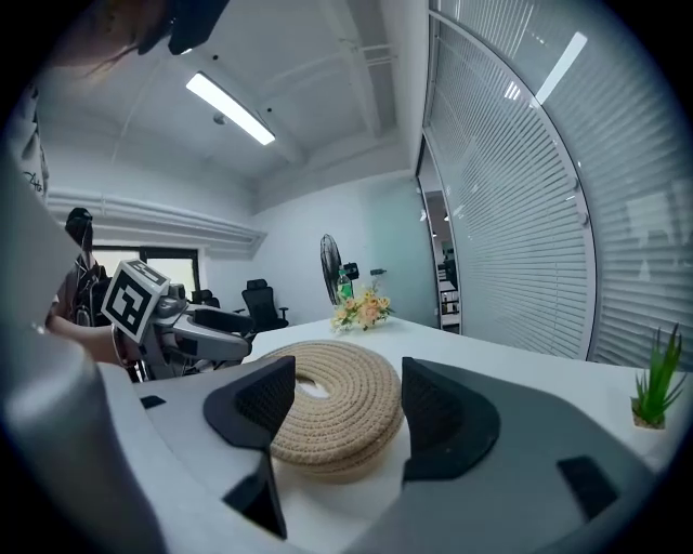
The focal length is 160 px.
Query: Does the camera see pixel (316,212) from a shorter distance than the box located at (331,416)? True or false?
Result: false
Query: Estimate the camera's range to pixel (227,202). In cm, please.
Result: about 241.8 cm
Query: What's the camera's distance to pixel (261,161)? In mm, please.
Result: about 2430 mm
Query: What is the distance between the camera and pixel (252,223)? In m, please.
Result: about 2.971 m
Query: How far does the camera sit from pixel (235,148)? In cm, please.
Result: about 192.8 cm
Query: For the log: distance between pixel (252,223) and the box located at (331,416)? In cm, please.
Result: about 364.7 cm
